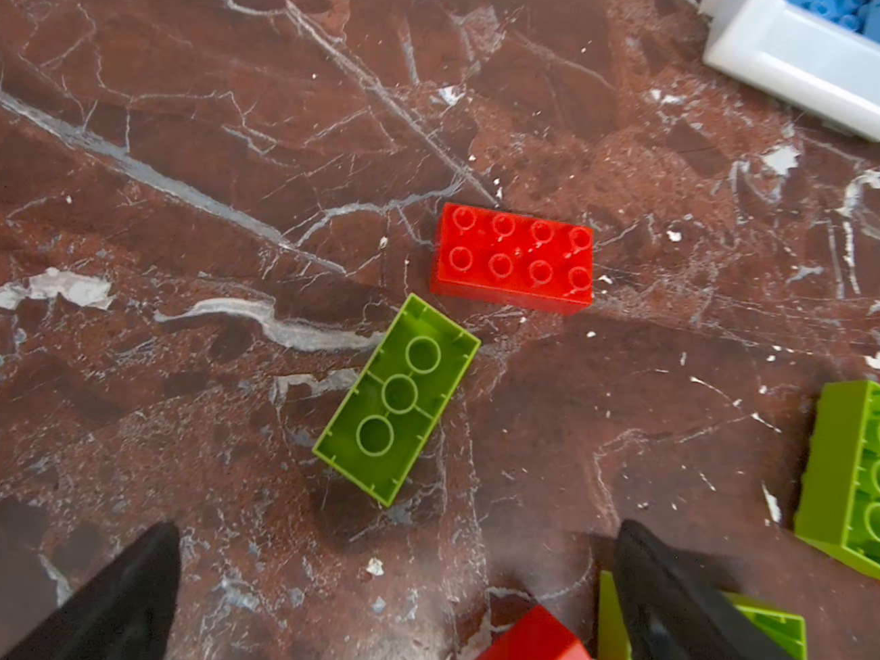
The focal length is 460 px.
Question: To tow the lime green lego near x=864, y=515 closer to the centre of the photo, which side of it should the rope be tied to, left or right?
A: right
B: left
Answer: B

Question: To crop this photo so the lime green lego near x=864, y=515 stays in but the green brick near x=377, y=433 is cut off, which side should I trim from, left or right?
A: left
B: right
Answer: A

